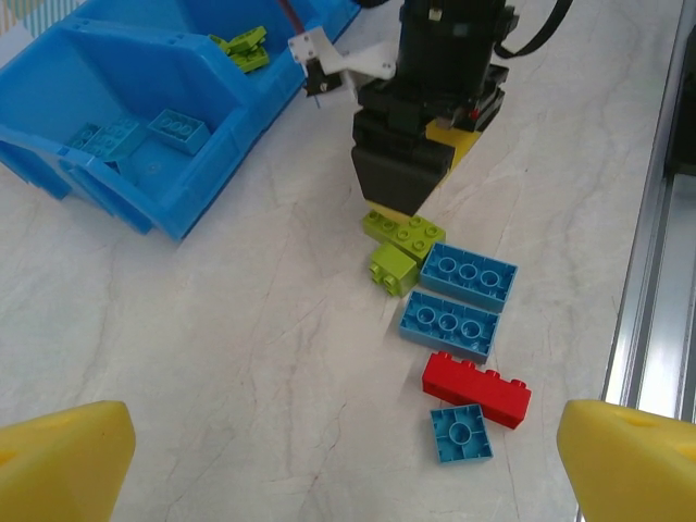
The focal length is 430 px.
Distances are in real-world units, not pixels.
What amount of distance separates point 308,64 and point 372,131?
77 millimetres

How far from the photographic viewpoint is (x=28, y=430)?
75 millimetres

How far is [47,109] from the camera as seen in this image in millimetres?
454

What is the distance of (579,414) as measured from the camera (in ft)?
0.282

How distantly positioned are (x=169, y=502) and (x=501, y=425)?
0.231 metres

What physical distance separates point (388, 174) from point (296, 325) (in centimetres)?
14.4

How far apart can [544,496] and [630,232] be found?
0.686 ft

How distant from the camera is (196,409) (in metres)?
0.321

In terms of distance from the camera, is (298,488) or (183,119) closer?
(298,488)

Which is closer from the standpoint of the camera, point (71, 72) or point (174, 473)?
point (174, 473)

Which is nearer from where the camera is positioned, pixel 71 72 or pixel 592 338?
pixel 592 338

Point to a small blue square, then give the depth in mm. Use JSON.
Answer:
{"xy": [461, 433], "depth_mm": 265}

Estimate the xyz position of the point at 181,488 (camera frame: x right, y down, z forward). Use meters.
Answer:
(-0.111, 0.157, 0.293)

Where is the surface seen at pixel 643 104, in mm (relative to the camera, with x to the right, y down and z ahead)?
(281, -147, 394)

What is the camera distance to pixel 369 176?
27.8cm

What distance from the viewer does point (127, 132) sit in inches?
18.76

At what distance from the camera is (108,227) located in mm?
437

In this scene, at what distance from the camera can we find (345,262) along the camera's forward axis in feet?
1.193
